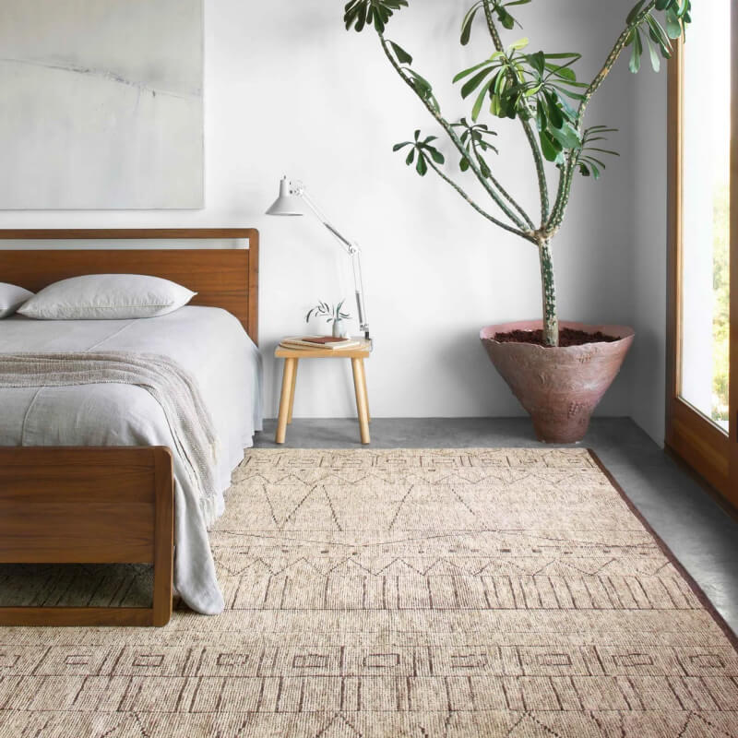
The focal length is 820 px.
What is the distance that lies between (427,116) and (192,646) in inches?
105

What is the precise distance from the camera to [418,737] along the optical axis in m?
1.46

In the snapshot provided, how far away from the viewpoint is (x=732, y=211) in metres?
2.60

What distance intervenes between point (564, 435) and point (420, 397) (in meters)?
0.77

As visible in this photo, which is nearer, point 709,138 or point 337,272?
point 709,138

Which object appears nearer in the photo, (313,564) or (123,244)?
(313,564)

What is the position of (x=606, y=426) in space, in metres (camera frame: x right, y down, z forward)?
(1.06, 0.26, 3.68)

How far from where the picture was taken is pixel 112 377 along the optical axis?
6.98 ft

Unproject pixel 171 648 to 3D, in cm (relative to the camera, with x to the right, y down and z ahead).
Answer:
(-43, 61, 178)

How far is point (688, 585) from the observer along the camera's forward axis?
205 centimetres

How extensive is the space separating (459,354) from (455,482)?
1.10 meters

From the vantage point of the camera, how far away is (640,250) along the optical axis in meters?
3.66

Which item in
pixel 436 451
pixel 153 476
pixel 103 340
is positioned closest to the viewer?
pixel 153 476

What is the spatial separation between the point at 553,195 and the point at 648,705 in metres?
2.60

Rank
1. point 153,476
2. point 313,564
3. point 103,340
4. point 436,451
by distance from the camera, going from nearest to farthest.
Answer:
point 153,476 → point 313,564 → point 103,340 → point 436,451

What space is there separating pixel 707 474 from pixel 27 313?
2.62m

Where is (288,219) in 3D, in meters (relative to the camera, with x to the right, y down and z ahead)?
(-0.37, -0.69, 3.79)

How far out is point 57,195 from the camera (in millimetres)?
3746

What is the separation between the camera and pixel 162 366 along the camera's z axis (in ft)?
7.68

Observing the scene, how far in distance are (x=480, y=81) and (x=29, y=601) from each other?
2.25m

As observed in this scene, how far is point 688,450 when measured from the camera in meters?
3.04

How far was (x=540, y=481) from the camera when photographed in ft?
9.46

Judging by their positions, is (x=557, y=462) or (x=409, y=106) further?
(x=409, y=106)
